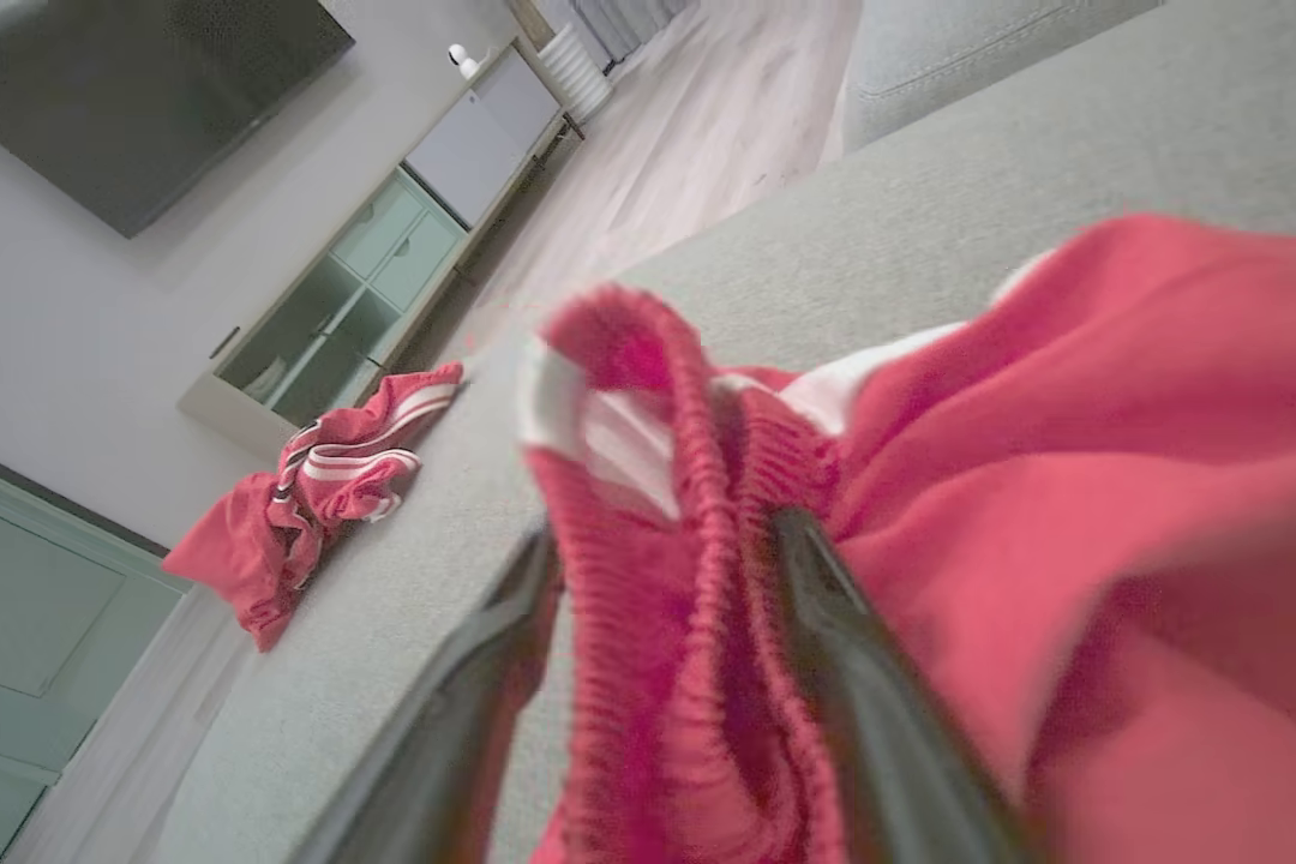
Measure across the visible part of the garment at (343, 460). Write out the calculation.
Real size ≈ 20.8 cm
Edges: (222, 597), (421, 373)
Apparent size = √((421 − 222)² + (597 − 373)²) = 300 px
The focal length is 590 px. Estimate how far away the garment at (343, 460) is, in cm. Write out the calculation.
Distance from the camera = focal length × real size / apparent size = 590 × 20.8 / 300 = 40.9 cm
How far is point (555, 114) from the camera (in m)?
2.635
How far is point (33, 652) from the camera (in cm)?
205.3
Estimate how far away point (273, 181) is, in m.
2.019
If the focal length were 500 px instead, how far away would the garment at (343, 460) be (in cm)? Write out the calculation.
Distance from the camera = focal length × real size / apparent size = 500 × 20.8 / 300 = 34.7 cm
